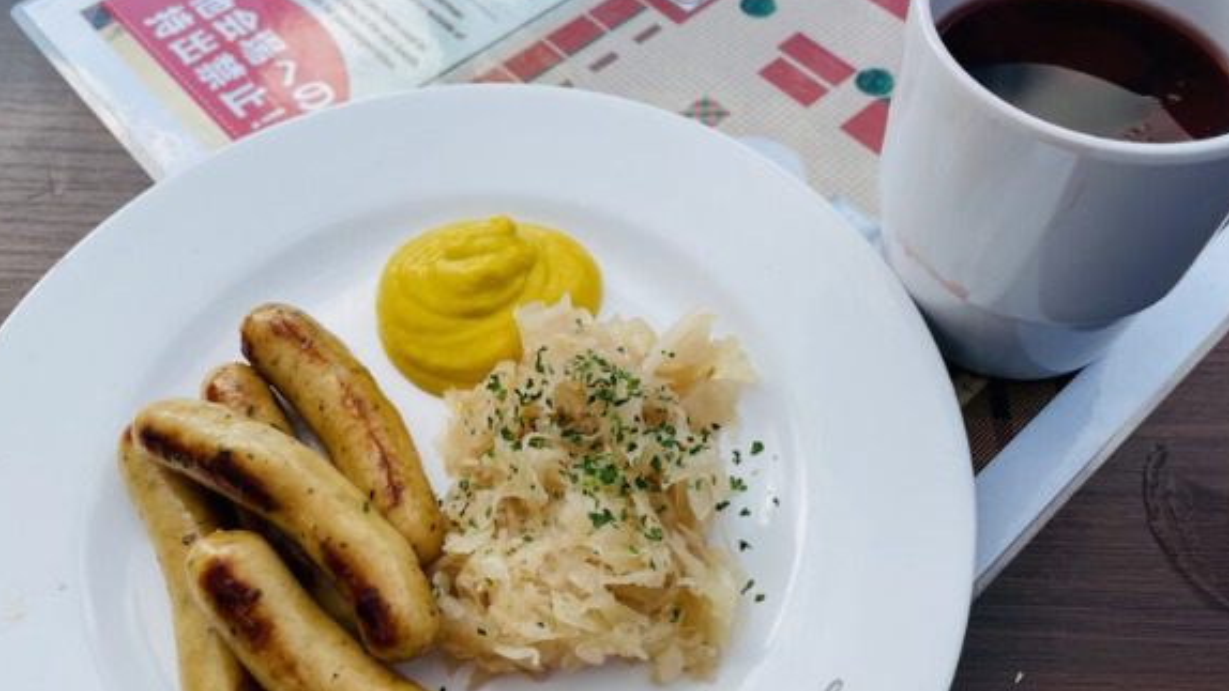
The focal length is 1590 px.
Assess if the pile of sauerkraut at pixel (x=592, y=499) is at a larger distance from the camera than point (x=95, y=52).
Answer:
No.
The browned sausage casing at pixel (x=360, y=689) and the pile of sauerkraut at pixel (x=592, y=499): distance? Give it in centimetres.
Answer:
6.8 cm.
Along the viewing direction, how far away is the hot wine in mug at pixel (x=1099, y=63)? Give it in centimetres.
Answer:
35.4 cm.
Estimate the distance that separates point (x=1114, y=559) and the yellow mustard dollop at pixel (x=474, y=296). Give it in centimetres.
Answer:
16.6 cm.
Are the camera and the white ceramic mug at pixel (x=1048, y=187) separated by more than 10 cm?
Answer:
Yes.
